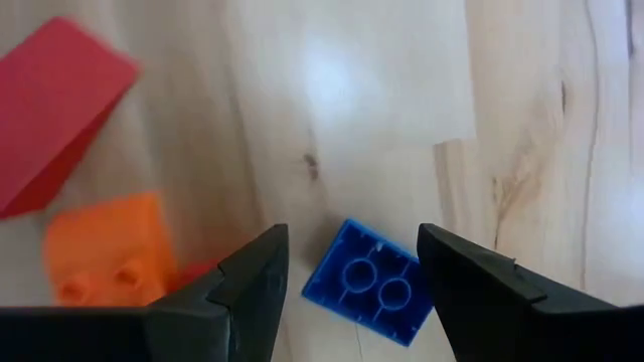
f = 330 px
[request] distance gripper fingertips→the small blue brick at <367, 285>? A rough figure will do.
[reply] 2 centimetres
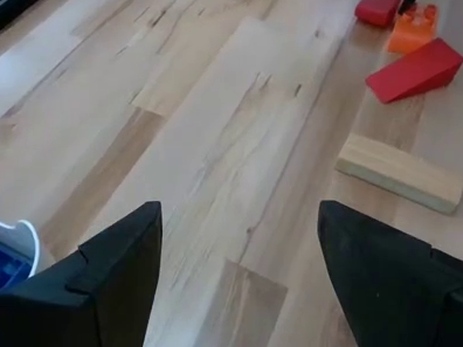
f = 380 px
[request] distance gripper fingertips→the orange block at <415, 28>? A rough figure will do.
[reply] 29 centimetres
